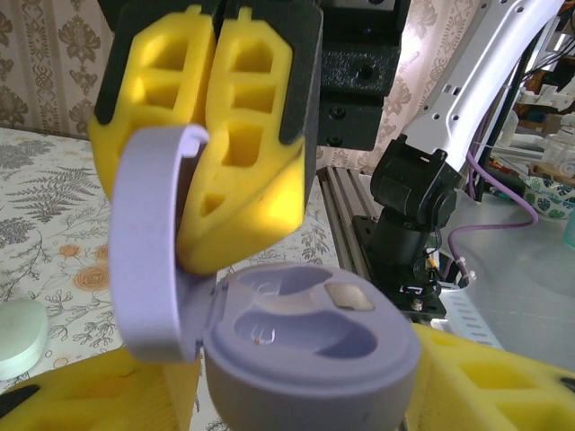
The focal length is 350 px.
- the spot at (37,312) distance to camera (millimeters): 263
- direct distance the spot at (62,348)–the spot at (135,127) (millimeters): 261
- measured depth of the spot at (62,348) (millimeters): 268
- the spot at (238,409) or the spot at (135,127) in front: spot at (238,409)
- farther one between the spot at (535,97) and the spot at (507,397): spot at (535,97)
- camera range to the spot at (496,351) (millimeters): 72
